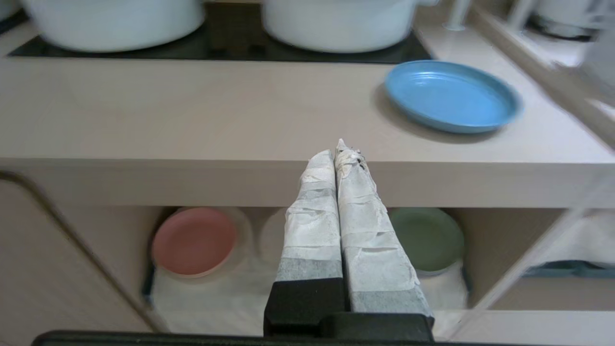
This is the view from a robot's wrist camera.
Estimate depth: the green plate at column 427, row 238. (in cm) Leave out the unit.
76.1
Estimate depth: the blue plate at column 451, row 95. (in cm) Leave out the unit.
48.7
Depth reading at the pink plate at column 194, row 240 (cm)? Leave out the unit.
75.4
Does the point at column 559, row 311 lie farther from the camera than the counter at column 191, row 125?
Yes
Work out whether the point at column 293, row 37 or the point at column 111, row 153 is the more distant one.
point at column 293, row 37
